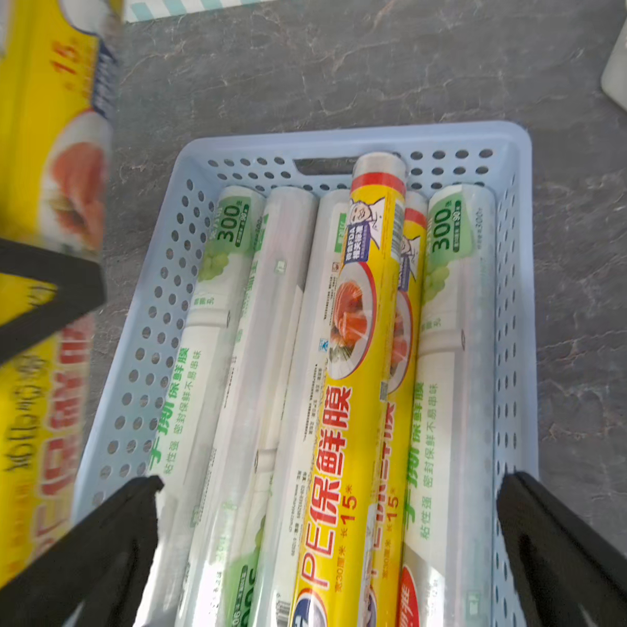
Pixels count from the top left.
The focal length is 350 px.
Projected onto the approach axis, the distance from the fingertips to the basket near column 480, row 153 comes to 8 in.
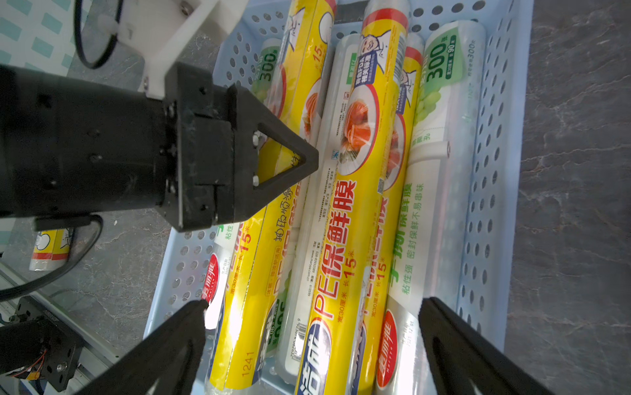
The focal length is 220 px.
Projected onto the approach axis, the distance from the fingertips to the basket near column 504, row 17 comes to 5 in.
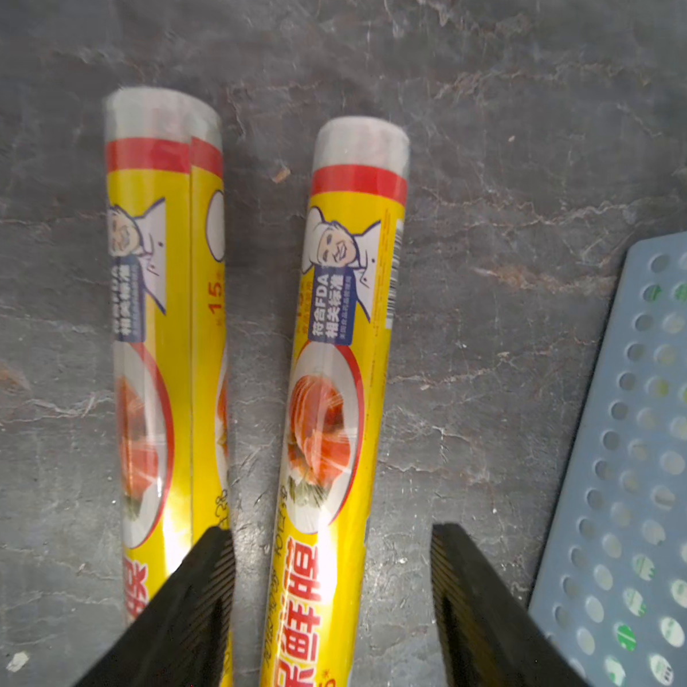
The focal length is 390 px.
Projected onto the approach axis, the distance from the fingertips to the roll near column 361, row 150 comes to 4 in.
